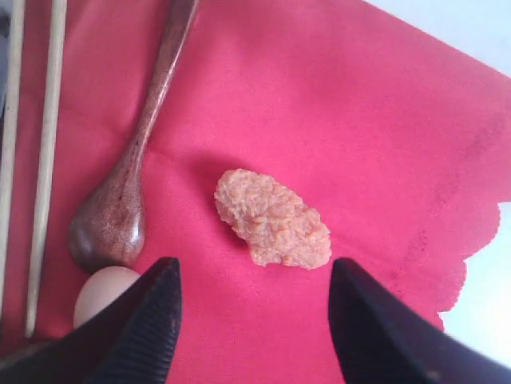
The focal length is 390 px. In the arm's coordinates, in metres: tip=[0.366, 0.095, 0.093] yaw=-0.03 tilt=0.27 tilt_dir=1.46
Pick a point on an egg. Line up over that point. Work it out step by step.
Egg: pixel (108, 283)
Spot straight below the gripper: (250, 227)
Gap right in the image ≈ -0.069 m
Gap up in the image ≈ -0.027 m
Image right, in the arm's axes = (cos(yaw), sin(yaw)) = (cos(-0.03), sin(-0.03)) = (1.000, -0.030)
Image up, in the arm's axes = (-sin(yaw), cos(yaw)) = (0.030, 1.000)
Move = gap right · image right + gap up · image up = -0.069 · (1.000, -0.030) + (-0.027) · (0.030, 1.000) = (-0.070, -0.025) m
Goal = tip + move = (0.366, 0.095) + (-0.070, -0.025) = (0.296, 0.070) m
Distance to move = √((-0.070)² + (-0.025)²) = 0.074 m
Lined up to begin with (within 0.02 m)? 0.074 ≥ 0.02, so no
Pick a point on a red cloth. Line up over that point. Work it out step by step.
Red cloth: pixel (327, 96)
Spot straight below the gripper: (250, 227)
Gap right in the image ≈ 0.043 m
Gap up in the image ≈ 0.070 m
Image right, in the arm's axes = (cos(yaw), sin(yaw)) = (cos(-0.03), sin(-0.03)) = (1.000, -0.030)
Image up, in the arm's axes = (-sin(yaw), cos(yaw)) = (0.030, 1.000)
Move = gap right · image right + gap up · image up = 0.043 · (1.000, -0.030) + 0.070 · (0.030, 1.000) = (0.045, 0.069) m
Goal = tip + move = (0.366, 0.095) + (0.045, 0.069) = (0.411, 0.164) m
Distance to move = √(0.045² + 0.069²) = 0.082 m
Lined up to begin with (within 0.02 m)? 0.082 ≥ 0.02, so no
